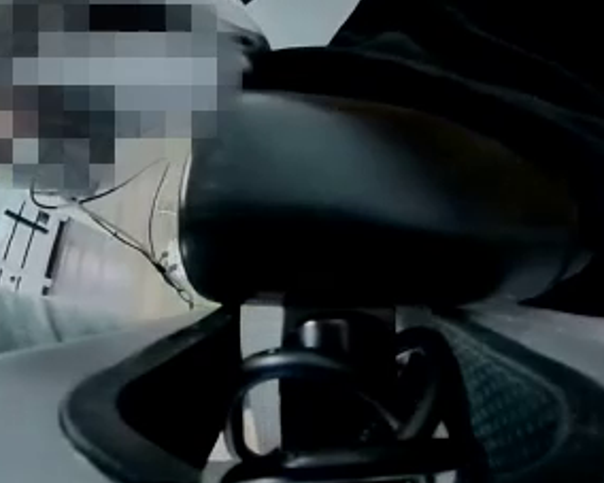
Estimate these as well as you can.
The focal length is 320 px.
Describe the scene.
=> A large, smooth black object fills the middle of the view, with dark gripper parts and black loops below it. On the left, thin dark wires run across a pale surface. The upper left corner is pixelated.
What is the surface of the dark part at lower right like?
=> It has a textured, grid-like pattern.
How far off is the point at 386,203 from whoever took this picture? Roughly is fine.
=> 3in.
Less than 9in from the camera: is that where pixel 186,224 is? (Y/N)
=> Y.
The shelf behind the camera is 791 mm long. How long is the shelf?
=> 791 mm
distance from camera to pixel 524,250? Roughly is fine.
=> 4in.
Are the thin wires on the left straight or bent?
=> The thin wires on the left are bent.
